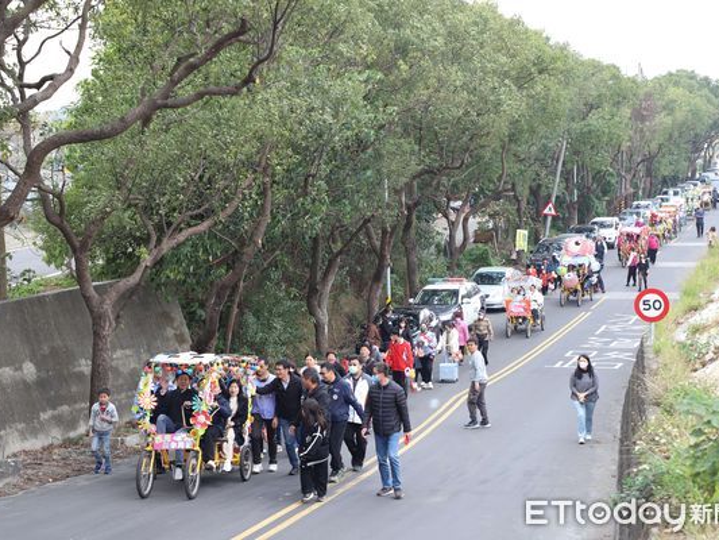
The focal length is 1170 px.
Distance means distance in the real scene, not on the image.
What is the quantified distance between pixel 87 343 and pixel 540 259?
3103 centimetres

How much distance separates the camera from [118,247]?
2699 centimetres

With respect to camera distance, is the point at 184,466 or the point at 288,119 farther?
the point at 288,119

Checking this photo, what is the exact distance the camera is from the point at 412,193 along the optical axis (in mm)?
39052

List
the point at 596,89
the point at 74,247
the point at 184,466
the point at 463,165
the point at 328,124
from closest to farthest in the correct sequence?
the point at 184,466
the point at 74,247
the point at 328,124
the point at 463,165
the point at 596,89

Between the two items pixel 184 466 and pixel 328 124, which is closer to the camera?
pixel 184 466

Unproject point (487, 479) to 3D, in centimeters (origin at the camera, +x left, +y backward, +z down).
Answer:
(-187, -1700, 306)

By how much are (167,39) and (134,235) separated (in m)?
6.90

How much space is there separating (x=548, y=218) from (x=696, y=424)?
52.3 metres

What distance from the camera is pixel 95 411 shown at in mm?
18120

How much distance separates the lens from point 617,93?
68.4 metres

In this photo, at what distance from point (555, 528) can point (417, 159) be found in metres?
21.1

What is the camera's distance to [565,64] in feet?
162

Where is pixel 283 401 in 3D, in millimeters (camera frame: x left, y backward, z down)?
(1160, -17945, 2020)

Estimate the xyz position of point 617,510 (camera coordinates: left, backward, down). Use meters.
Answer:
(-2.58, -11.69, 2.41)

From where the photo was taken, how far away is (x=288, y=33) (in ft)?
74.3

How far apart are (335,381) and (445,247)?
41177 mm

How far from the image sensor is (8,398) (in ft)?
66.7

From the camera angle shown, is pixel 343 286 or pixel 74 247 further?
pixel 343 286

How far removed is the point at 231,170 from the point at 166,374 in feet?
25.0

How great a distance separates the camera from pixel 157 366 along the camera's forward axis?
16.9 meters

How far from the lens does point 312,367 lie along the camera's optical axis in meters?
17.1

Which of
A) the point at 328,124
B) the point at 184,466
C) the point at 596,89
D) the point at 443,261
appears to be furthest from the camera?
the point at 596,89
